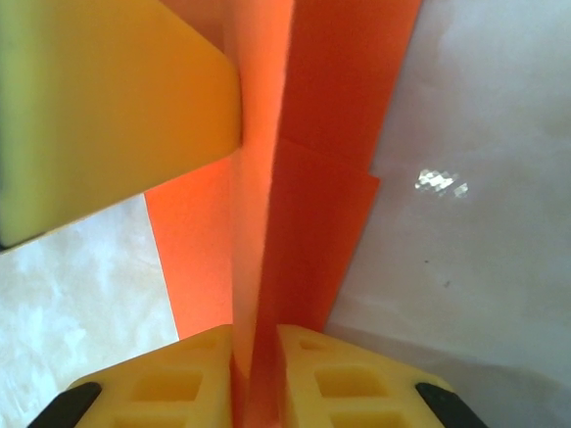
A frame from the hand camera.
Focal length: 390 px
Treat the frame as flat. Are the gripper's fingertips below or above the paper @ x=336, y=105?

Below.

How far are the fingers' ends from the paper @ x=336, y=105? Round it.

2 in.

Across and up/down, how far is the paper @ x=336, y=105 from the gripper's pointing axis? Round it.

1 in right and 2 in up.

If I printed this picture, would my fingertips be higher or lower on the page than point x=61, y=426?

Higher.

